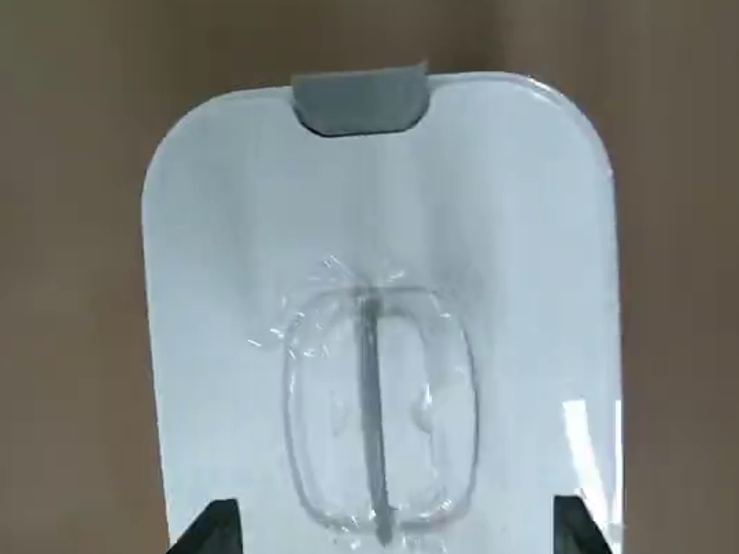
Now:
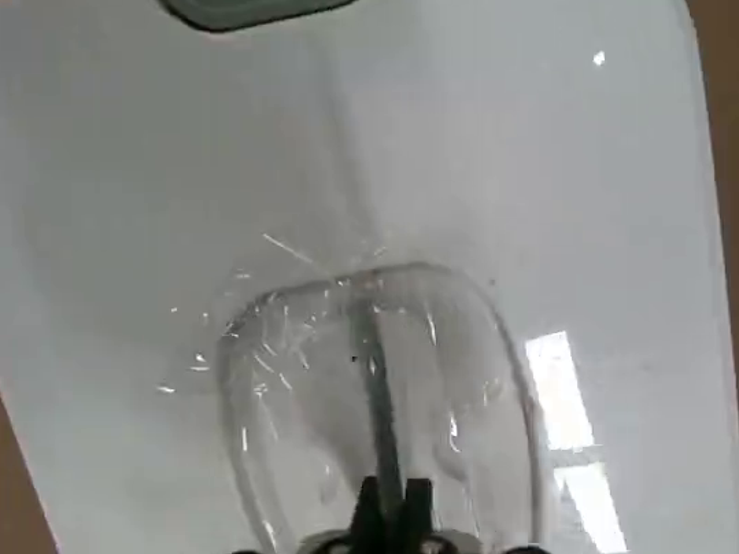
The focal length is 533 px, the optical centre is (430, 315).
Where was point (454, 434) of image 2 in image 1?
[428, 402]
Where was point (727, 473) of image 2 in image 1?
[606, 460]
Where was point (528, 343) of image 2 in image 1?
[483, 349]
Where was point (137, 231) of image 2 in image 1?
[255, 242]
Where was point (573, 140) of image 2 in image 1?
[526, 228]
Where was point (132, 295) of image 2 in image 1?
[243, 280]
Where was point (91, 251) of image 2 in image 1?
[224, 250]
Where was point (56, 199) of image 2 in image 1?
[212, 216]
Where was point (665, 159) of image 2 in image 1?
[582, 247]
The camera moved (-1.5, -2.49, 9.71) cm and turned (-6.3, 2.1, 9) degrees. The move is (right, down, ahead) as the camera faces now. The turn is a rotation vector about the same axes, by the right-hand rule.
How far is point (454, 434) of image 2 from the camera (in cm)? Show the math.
Same point in image 1: (428, 402)
Lens distortion: small
Corrected for the turn = (428, 402) rotated by (6.3, -2.1, -9) degrees = (418, 344)
Parallax in y = 344 - 434 = -90 px
Pixels from centre = 344 - 315 = 29 px
Depth = (focal length * move down - pixels from centre * move ahead) / parallax = (533 * (-2.49) - 29 * 9.71) / (-90) = (-1327.17 - 281.59) / (-90) = -1608.76 / (-90) = 17.9 cm
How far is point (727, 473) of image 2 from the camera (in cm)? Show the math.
Same point in image 1: (606, 460)
Lens distortion: small
Corrected for the turn = (606, 460) rotated by (6.3, -2.1, -9) degrees = (597, 371)
Parallax in x = 597 - 727 = -130 px
Pixels from centre = 597 - 430 = 167 px
Depth = (focal length * move right - pixels from centre * move ahead) / parallax = (533 * (-1.5) - 167 * 9.71) / (-130) = (-799.5 - 1621.57) / (-130) = -2421.07 / (-130) = 18.6 cm
